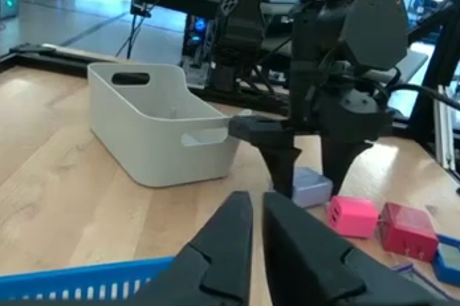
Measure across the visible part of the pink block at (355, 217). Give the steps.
True span ≈ 4.8 cm
Edge pixels: (328, 214), (377, 220)
Span in pixels = √((377 - 328)² + (220 - 214)²) = 49 px
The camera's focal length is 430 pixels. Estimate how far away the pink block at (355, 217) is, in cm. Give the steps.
Distance from the camera = focal length · true span / span in pixels = 430 · 4.8 / 49 = 42.1 cm
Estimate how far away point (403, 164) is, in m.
0.662
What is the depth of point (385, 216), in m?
0.452
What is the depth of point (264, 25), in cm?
70.9
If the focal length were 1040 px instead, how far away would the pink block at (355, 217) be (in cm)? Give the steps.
Distance from the camera = focal length · true span / span in pixels = 1040 · 4.8 / 49 = 101.9 cm
